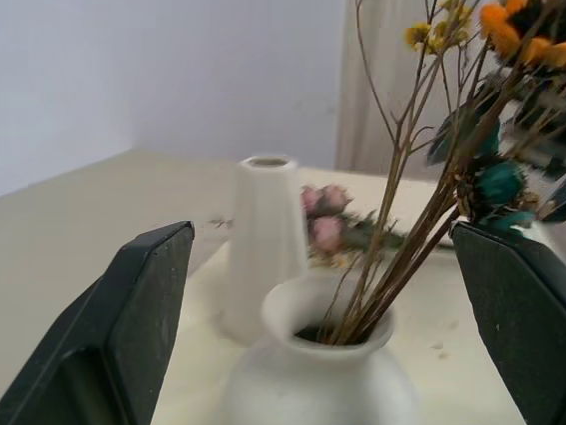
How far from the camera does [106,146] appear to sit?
2.697ft

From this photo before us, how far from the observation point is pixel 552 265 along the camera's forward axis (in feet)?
0.234

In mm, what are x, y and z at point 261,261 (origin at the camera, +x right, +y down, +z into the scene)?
(-16, 36, 294)

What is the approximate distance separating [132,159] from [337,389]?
29.73 inches

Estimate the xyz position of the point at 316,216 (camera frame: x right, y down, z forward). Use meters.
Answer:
(0.038, 0.004, 0.445)

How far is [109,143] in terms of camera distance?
0.826 meters

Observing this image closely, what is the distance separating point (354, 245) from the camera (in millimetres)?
452

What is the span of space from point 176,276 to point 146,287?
1.9cm

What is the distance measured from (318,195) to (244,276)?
0.185 metres

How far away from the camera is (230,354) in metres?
0.311

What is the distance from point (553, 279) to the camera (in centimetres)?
6.8

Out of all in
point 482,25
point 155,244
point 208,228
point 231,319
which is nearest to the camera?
point 155,244

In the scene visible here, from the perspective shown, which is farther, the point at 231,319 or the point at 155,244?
the point at 231,319

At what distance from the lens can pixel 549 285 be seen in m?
0.067

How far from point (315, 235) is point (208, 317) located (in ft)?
0.492

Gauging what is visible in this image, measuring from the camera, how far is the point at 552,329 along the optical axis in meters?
0.065

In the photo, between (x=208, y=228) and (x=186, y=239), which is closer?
(x=186, y=239)

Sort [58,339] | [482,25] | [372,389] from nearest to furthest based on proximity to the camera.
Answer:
[58,339] < [482,25] < [372,389]

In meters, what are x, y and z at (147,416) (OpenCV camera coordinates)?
(-0.025, 0.037, 0.072)

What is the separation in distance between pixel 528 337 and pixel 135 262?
7.4 centimetres

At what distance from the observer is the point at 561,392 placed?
6.4 centimetres

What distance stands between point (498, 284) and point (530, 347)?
0.014 metres
